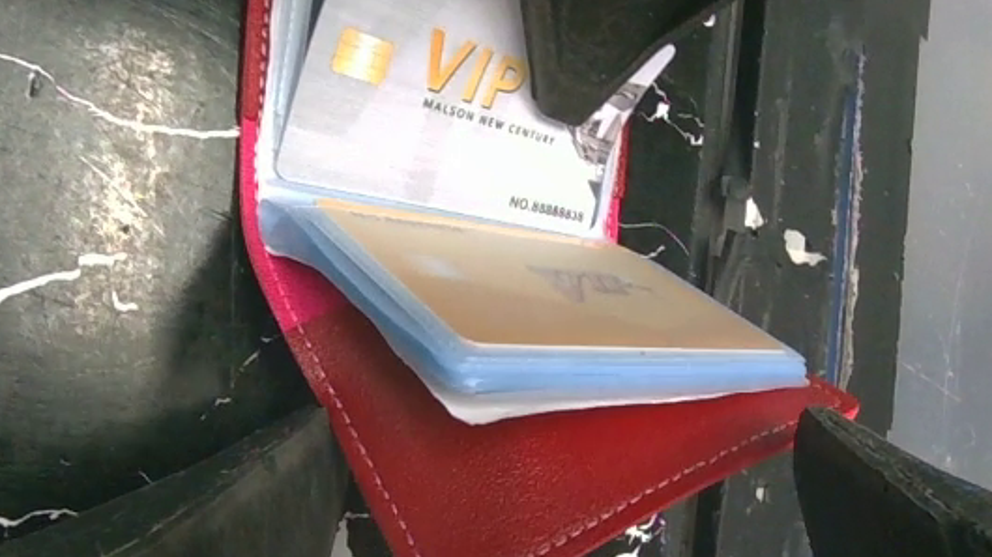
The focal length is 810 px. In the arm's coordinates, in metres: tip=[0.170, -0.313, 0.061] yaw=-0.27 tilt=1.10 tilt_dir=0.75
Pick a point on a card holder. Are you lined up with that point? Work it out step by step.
Card holder: pixel (498, 499)
Where the gripper would land if it went straight down: (567, 421)
Offset right in the image ≈ -0.026 m
Offset up in the image ≈ -0.008 m
Image right, in the arm's axes = (cos(yaw), sin(yaw)) = (cos(-0.27), sin(-0.27)) = (0.964, -0.267)
Image up, in the arm's axes = (-sin(yaw), cos(yaw)) = (0.267, 0.964)
Move = offset right × image right + offset up × image up = -0.026 × (0.964, -0.267) + (-0.008) × (0.267, 0.964) = (-0.027, -0.001) m
Goal = tip + move = (0.170, -0.313) + (-0.027, -0.001) = (0.143, -0.314) m
Distance to move = √((-0.027)² + (-0.001)²) = 0.027 m
Lined up (within 0.02 m)? 0.027 ≥ 0.02, so no
